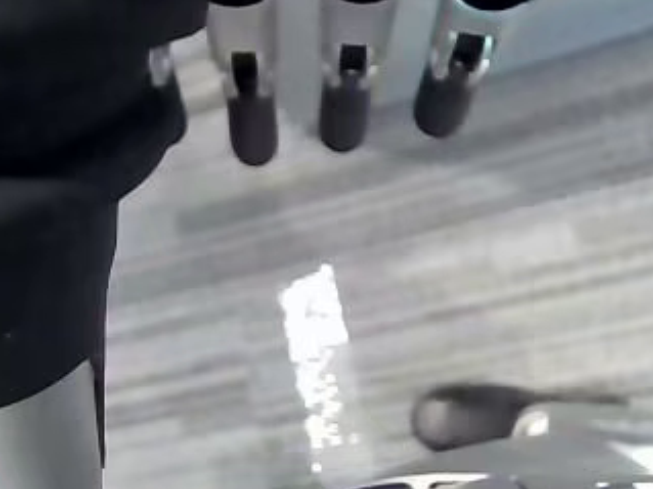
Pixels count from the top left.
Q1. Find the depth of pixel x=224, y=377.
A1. about 24.8 inches

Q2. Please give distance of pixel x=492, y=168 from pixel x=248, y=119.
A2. about 19.2 inches

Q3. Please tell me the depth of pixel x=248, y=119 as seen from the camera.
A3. about 5.9 inches

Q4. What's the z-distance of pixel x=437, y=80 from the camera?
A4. about 5.7 inches

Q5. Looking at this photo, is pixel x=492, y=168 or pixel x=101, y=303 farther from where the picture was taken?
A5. pixel x=492, y=168

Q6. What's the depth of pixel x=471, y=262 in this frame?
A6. about 23.2 inches

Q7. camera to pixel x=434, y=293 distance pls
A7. about 23.4 inches

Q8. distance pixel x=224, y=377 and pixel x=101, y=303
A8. about 22.8 inches

